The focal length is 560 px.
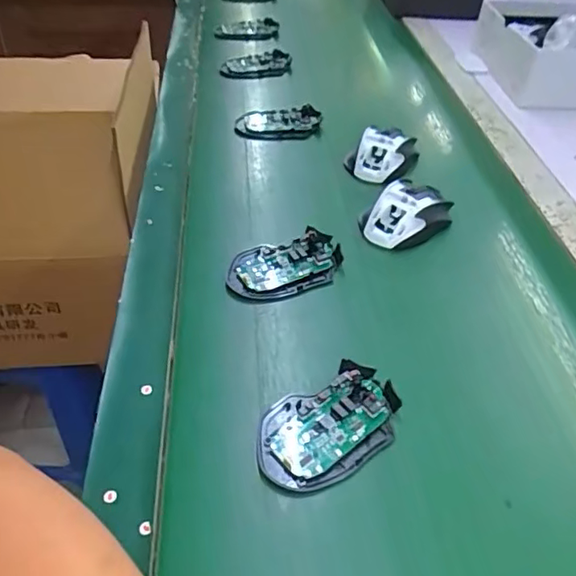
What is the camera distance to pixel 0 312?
0.746 m

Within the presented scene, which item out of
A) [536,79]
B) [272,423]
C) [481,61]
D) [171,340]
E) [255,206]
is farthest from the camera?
[481,61]

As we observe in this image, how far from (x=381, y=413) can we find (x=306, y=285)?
0.151m

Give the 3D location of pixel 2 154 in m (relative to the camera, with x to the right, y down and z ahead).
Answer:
(-0.319, -0.149, 0.622)

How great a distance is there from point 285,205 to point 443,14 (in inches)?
30.37

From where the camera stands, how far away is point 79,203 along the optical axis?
66.8 centimetres

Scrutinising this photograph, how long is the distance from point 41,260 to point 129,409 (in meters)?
0.354

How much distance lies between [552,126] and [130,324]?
2.169 ft

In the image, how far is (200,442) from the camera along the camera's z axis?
469mm

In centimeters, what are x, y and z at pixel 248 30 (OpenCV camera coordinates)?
(-7.1, -47.2, 101.5)

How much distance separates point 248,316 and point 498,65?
743 millimetres

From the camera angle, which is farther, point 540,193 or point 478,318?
point 540,193

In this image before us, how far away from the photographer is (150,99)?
1002 mm

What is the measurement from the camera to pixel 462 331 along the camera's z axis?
0.510 metres

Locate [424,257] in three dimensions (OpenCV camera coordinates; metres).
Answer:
(0.142, -0.032, 0.588)

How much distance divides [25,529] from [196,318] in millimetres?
231

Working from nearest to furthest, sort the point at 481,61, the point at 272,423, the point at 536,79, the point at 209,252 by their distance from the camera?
the point at 272,423 → the point at 209,252 → the point at 536,79 → the point at 481,61

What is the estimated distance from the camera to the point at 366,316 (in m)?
0.517

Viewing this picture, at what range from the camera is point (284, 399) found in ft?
1.441

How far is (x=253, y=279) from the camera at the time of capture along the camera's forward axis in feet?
1.741

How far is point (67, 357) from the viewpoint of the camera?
818mm

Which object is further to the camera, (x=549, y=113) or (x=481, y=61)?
(x=481, y=61)
